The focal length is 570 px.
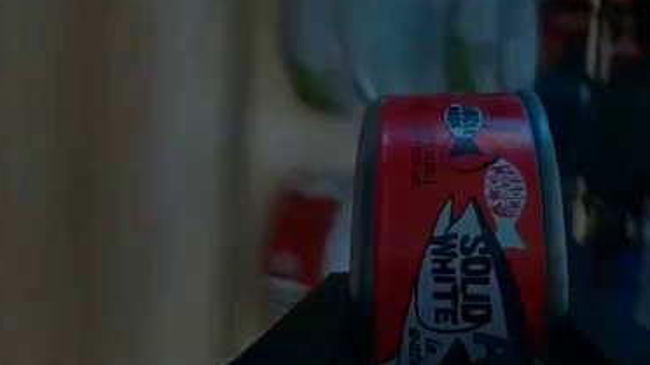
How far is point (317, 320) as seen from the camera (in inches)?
3.23

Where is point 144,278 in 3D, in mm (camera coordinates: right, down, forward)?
(-114, 62, 374)

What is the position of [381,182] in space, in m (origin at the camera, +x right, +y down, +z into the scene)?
(0.010, 0.000, 0.093)

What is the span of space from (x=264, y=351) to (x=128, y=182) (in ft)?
1.010

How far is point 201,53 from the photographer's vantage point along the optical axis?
0.404 metres

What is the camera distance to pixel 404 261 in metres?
0.088

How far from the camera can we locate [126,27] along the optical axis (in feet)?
1.152

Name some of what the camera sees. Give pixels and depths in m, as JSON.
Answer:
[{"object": "side wall", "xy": [455, 341], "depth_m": 0.085}, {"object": "red-labelled tuna tin", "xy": [460, 294], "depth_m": 0.086}]

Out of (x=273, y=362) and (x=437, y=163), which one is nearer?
(x=273, y=362)

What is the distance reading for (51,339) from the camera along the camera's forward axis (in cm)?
32.2

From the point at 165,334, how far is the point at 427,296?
1.118 feet

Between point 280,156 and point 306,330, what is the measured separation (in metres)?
0.412

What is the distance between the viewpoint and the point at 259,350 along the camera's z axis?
0.073 metres

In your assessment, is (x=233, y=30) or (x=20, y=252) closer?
(x=20, y=252)

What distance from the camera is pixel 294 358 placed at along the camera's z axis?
2.75 inches

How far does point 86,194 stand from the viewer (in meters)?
0.335

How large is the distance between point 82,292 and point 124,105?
0.367 feet

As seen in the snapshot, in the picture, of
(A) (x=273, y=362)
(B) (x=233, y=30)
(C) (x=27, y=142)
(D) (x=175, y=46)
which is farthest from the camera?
(B) (x=233, y=30)
